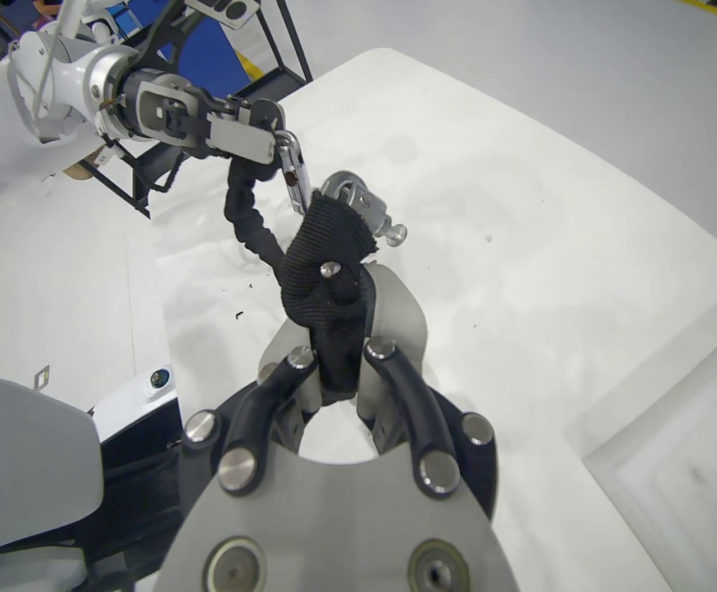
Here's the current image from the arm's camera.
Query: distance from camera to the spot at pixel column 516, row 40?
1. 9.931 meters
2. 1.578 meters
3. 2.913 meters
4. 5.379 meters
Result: 2. 1.578 meters
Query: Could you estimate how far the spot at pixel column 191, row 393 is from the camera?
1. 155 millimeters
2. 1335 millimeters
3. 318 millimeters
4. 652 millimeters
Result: 3. 318 millimeters
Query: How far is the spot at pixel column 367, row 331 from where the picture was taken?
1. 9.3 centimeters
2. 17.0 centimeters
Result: 1. 9.3 centimeters
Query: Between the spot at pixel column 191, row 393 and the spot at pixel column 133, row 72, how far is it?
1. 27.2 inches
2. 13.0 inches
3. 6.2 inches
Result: 2. 13.0 inches
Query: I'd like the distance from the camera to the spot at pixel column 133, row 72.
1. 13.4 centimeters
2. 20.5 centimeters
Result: 2. 20.5 centimeters
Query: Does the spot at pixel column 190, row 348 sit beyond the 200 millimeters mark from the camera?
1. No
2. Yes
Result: 2. Yes
